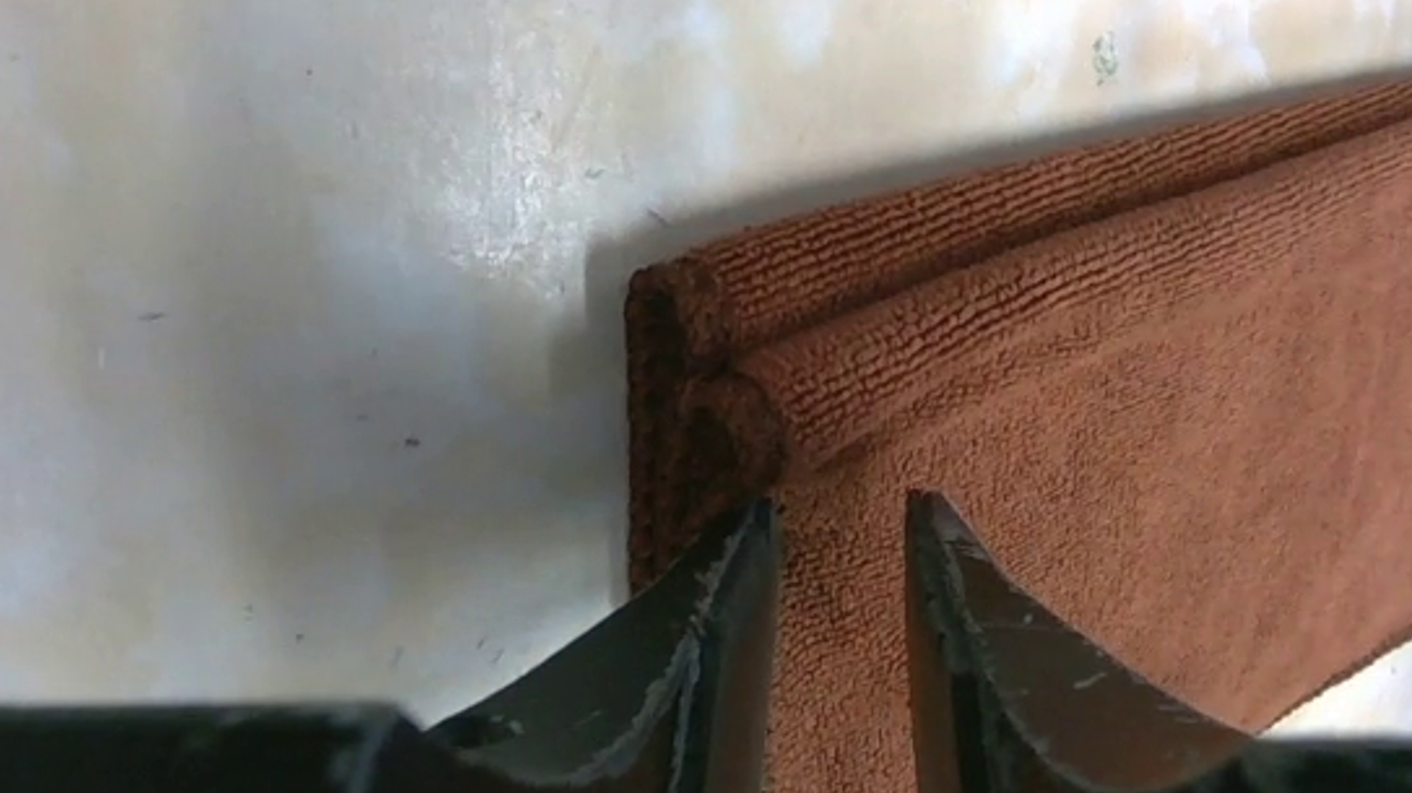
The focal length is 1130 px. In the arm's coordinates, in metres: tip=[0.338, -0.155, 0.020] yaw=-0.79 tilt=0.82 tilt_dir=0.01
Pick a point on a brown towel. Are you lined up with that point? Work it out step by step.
Brown towel: pixel (1200, 336)
Where the gripper would land if lowered vertically: (817, 511)
Error right in the image: about 0.088 m
Error up in the image: about 0.009 m
Image right, in the arm's axes = (cos(yaw), sin(yaw)) = (cos(-0.79), sin(-0.79)) = (0.704, -0.710)
Image up, in the arm's axes = (-sin(yaw), cos(yaw)) = (0.710, 0.704)
Move = error right * image right + error up * image up = 0.088 * (0.704, -0.710) + 0.009 * (0.710, 0.704) = (0.068, -0.056) m
New position = tip + move = (0.338, -0.155) + (0.068, -0.056) = (0.406, -0.211) m
Length of the move = sqrt(0.068^2 + (-0.056)^2) = 0.088 m
Lined up (within 0.02 m)? 0.088 >= 0.02, so no
